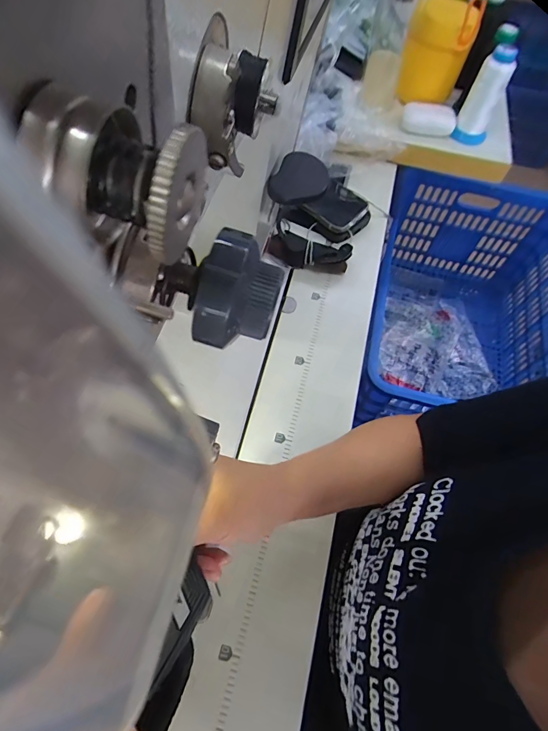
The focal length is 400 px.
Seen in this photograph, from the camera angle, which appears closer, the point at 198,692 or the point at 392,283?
the point at 198,692

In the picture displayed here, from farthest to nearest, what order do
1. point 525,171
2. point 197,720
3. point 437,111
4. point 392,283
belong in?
point 525,171 > point 392,283 > point 437,111 > point 197,720

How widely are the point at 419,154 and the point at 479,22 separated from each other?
183 millimetres

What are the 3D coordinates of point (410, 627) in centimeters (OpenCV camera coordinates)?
(8.2, 15.8, 24.1)

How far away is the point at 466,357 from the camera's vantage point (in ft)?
3.363

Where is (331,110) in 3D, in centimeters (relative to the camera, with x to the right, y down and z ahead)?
(8.0, -35.7, 56.0)

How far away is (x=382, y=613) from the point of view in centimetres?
26.5

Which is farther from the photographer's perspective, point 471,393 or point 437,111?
point 471,393

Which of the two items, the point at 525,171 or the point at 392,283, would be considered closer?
the point at 392,283

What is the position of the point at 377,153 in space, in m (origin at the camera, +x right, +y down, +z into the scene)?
(0.162, -0.331, 0.626)

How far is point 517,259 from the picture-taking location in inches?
41.11

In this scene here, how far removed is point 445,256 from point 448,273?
57mm

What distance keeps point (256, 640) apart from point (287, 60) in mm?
433

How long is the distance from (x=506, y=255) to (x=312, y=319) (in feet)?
2.616

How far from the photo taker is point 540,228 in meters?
0.962

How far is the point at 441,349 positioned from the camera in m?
1.031

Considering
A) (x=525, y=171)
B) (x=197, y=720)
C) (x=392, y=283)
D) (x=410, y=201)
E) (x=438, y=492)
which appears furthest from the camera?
(x=525, y=171)

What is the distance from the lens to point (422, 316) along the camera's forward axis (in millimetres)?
1049

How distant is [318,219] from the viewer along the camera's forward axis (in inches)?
21.87

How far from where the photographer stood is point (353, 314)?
0.520 metres

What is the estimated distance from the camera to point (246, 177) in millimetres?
305

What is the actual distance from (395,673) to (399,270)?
3.440 feet

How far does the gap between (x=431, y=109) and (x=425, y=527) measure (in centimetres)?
63.2
